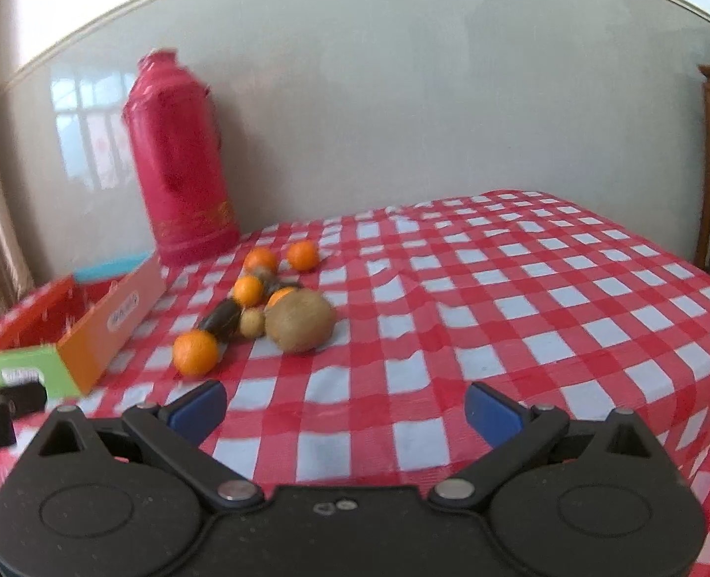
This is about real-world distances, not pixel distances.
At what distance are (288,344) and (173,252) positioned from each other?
1.199 ft

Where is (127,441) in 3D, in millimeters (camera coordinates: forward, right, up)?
(73, -56, -38)

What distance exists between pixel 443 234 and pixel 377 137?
0.25 m

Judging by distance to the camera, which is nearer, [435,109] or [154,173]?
[154,173]

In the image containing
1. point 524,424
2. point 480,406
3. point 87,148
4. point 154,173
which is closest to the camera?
point 524,424

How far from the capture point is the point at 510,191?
66.1 cm

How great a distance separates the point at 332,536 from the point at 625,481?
5.5 centimetres

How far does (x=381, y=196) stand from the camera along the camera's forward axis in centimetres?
67.1

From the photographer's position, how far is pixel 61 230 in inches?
25.56

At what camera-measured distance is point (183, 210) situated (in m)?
0.51

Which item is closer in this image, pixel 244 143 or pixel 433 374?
pixel 433 374

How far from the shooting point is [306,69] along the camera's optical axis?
1.867ft

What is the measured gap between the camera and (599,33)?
521 mm

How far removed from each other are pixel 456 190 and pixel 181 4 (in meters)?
0.66

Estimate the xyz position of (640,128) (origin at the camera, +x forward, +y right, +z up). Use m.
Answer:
(0.607, 0.669, 0.377)

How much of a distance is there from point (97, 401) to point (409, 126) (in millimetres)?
626

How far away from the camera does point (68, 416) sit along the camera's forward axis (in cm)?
6.9

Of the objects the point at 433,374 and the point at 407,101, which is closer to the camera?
the point at 433,374

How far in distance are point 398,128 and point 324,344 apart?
47.7 cm

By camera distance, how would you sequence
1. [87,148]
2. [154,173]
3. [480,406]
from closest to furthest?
[480,406]
[154,173]
[87,148]

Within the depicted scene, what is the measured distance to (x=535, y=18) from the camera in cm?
52.2

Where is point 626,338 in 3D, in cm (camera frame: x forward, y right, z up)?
(22.5, 20.9, -3.7)

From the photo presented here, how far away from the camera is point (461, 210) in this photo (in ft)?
1.93
